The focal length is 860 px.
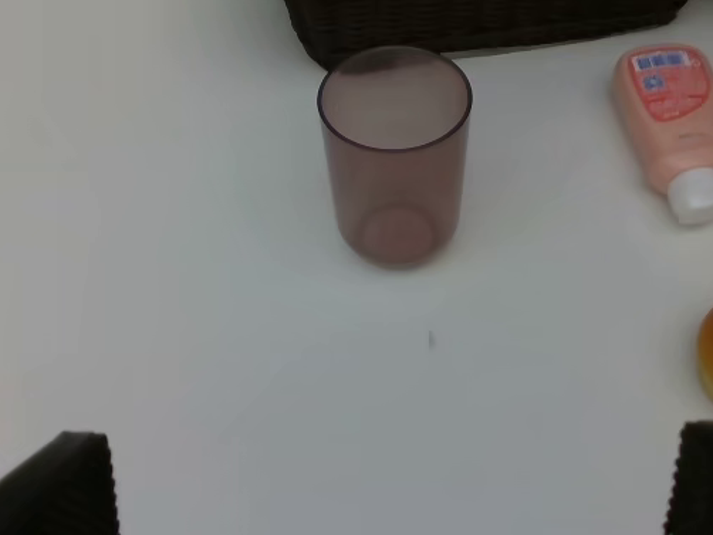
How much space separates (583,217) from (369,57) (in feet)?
0.480

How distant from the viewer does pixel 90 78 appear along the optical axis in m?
0.529

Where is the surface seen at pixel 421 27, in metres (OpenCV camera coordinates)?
(0.038, -0.139, 0.497)

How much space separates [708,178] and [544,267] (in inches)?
3.53

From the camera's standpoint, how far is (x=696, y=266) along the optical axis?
42.9 cm

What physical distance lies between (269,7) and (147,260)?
0.694 feet

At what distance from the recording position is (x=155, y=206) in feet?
1.531

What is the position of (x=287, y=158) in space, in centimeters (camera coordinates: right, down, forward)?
(-3.9, -6.2, 48.4)

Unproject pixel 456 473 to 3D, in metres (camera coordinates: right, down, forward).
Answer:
(0.043, 0.088, 0.371)

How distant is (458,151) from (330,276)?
101mm

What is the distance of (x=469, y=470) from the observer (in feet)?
1.219

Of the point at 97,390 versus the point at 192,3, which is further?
the point at 192,3

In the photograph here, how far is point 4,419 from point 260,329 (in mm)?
120

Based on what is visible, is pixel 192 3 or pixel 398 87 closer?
pixel 398 87

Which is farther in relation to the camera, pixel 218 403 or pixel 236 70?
pixel 236 70

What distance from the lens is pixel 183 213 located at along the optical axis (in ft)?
1.519

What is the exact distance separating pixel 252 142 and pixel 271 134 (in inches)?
0.51

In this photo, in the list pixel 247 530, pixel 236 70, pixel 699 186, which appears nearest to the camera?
pixel 247 530

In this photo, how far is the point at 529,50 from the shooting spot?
529mm

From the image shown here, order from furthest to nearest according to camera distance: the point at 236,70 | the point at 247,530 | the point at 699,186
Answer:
1. the point at 236,70
2. the point at 699,186
3. the point at 247,530

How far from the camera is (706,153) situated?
428mm

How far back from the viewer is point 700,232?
1.447ft

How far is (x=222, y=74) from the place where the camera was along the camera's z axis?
1.731 feet
